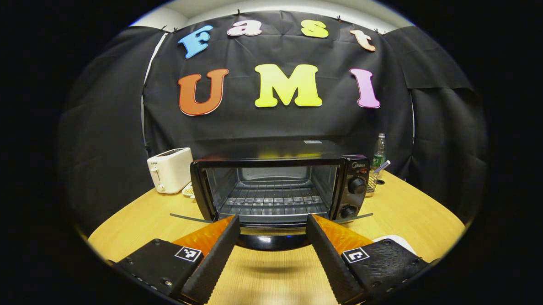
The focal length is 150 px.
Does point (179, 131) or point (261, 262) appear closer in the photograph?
point (261, 262)

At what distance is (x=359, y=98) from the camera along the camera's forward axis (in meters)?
0.662

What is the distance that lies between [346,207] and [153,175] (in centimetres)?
62.1

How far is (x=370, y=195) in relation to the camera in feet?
1.270

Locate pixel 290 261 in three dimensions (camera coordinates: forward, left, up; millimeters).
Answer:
(198, -34, -231)

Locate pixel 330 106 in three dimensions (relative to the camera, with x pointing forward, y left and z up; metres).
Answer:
(0.678, -0.300, 0.273)

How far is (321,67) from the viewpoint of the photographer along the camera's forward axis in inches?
25.53

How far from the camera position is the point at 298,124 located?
69.2cm

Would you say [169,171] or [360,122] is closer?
[169,171]

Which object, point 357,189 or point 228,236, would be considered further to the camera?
point 357,189

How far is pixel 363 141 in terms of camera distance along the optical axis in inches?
27.50

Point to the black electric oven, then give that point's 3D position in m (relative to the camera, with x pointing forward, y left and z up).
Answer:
(279, 186), at (0.434, -0.023, -0.116)

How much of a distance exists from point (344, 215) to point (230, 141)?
61.7cm

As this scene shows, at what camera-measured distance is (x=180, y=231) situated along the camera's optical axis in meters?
0.264

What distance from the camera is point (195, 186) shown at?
24.7cm

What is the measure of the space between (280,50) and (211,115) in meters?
0.562

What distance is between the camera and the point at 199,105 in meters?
0.675

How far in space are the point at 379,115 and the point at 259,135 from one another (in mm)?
719
